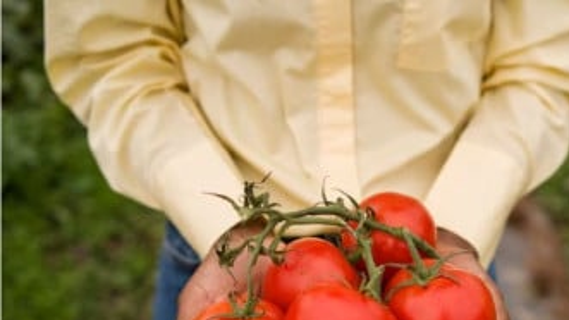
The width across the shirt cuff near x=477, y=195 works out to 80 mm.
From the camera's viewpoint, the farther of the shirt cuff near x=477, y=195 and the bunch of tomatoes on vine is the shirt cuff.
